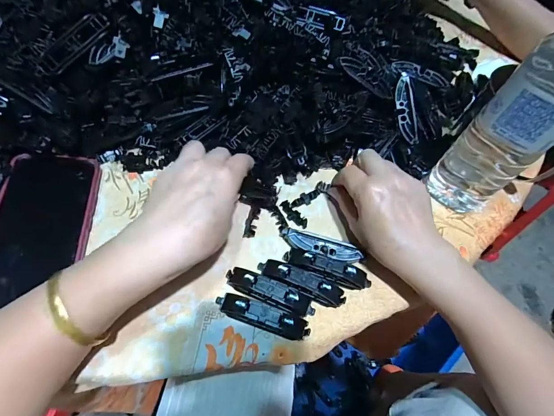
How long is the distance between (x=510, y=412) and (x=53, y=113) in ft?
1.57

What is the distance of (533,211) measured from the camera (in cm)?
103.1

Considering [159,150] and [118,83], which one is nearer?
[118,83]

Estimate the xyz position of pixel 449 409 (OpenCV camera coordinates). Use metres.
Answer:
(0.167, 0.194, 0.320)

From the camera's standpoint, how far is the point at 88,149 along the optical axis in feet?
1.11

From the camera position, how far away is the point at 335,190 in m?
0.34

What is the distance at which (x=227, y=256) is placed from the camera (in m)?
0.31

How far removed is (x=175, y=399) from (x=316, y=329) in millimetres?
156

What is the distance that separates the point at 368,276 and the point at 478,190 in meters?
0.16

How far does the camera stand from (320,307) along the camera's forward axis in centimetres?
29.7

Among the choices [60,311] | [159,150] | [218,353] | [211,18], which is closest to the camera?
[60,311]

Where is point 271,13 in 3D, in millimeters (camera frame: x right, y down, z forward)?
(-6, -200, 341)

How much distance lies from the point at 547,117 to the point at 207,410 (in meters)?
0.37

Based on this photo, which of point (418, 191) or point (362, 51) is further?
point (362, 51)

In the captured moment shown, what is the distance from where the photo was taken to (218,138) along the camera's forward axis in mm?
347

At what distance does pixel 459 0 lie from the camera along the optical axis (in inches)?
23.78

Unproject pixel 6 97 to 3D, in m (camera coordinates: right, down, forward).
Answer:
(-0.246, -0.100, 0.301)

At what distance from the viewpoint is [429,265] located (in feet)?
0.89

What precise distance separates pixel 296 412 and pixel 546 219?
133.5 cm

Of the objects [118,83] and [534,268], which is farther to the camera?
[534,268]

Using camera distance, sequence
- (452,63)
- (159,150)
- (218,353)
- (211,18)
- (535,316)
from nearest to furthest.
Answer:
(218,353)
(211,18)
(159,150)
(452,63)
(535,316)

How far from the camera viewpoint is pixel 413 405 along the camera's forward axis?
0.36 meters
